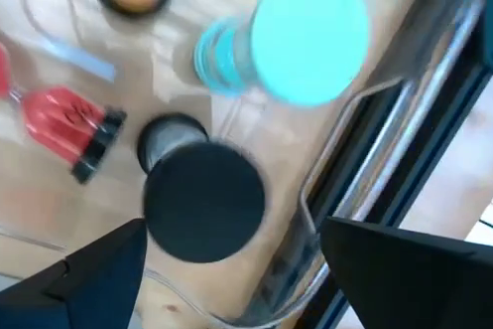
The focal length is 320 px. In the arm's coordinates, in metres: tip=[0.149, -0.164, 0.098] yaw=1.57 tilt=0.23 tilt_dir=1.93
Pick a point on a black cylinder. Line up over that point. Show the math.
Black cylinder: at (202, 199)
Where the gripper would land: (228, 216)
Gap right in the picture ≈ -0.009 m
Gap up in the picture ≈ 0.008 m
Picture right, in the arm's axes = (cos(yaw), sin(yaw)) = (cos(1.57), sin(1.57)) = (0.001, 1.000)
Picture up, in the arm's axes = (-sin(yaw), cos(yaw)) = (-1.000, 0.001)
Move = gap right · picture right + gap up · picture up = -0.009 · (0.001, 1.000) + 0.008 · (-1.000, 0.001) = (-0.008, -0.009) m
New position = tip + move = (0.149, -0.164) + (-0.008, -0.009) = (0.141, -0.173) m
Length of the move = √((-0.008)² + (-0.009)²) = 0.012 m
Already lined up (within 0.02 m)? 0.012 < 0.02, so yes
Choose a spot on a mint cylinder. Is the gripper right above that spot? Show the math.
Mint cylinder: at (304, 50)
Where the gripper would land: (228, 216)
Gap right in the picture ≈ 0.024 m
Gap up in the picture ≈ 0.060 m
Picture right, in the arm's axes = (cos(yaw), sin(yaw)) = (cos(1.57), sin(1.57)) = (0.001, 1.000)
Picture up, in the arm's axes = (-sin(yaw), cos(yaw)) = (-1.000, 0.001)
Move = gap right · picture right + gap up · picture up = 0.024 · (0.001, 1.000) + 0.060 · (-1.000, 0.001) = (-0.060, 0.024) m
New position = tip + move = (0.149, -0.164) + (-0.060, 0.024) = (0.089, -0.140) m
Length of the move = √((-0.060)² + 0.024²) = 0.065 m
Lined up (within 0.02 m)? 0.065 ≥ 0.02, so no
